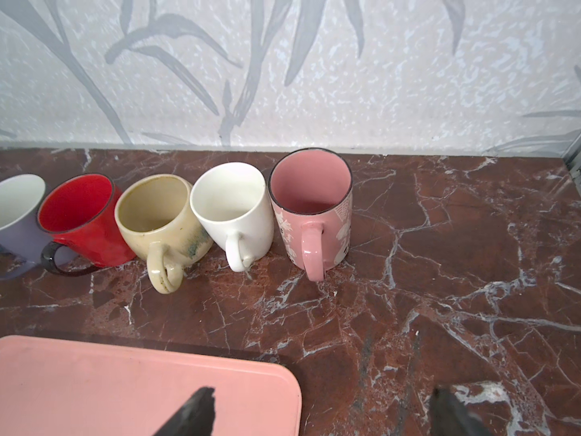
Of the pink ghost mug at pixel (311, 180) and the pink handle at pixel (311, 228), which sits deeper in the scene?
The pink ghost mug
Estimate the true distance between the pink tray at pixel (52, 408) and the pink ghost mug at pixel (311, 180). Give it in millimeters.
361mm
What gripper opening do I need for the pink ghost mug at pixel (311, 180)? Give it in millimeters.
77mm
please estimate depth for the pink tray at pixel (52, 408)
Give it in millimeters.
289mm
